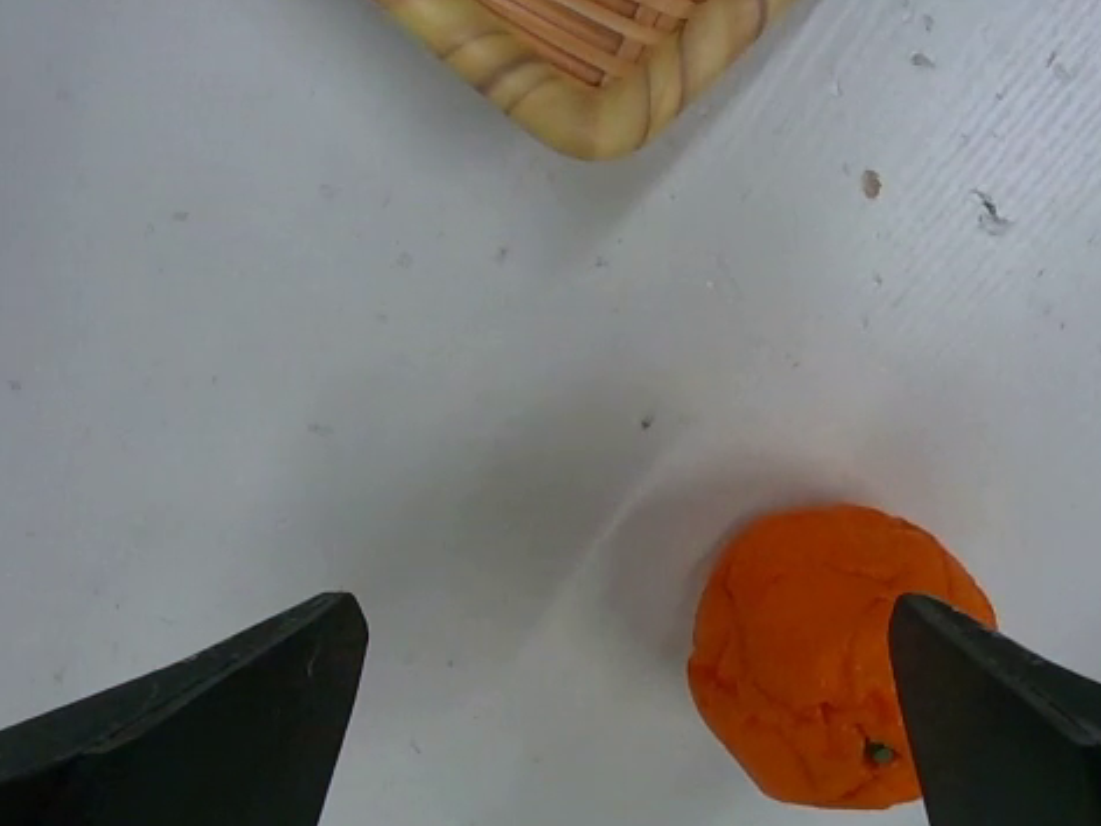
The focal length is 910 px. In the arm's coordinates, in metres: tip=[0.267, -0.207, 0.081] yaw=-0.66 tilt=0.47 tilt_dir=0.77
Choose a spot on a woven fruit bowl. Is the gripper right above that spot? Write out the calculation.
Woven fruit bowl: at (588, 40)
Spot straight below the gripper: (610, 464)
Error right in the picture ≈ -0.002 m
Error up in the picture ≈ 0.086 m
Picture right, in the arm's axes = (cos(yaw), sin(yaw)) = (cos(-0.66), sin(-0.66)) = (0.790, -0.613)
Picture up, in the arm's axes = (-sin(yaw), cos(yaw)) = (0.613, 0.790)
Move = error right * picture right + error up * picture up = -0.002 * (0.790, -0.613) + 0.086 * (0.613, 0.790) = (0.051, 0.069) m
New position = tip + move = (0.267, -0.207) + (0.051, 0.069) = (0.318, -0.138) m
Distance to move = sqrt(0.051^2 + 0.069^2) = 0.086 m
Lined up (within 0.02 m)? 0.086 >= 0.02, so no
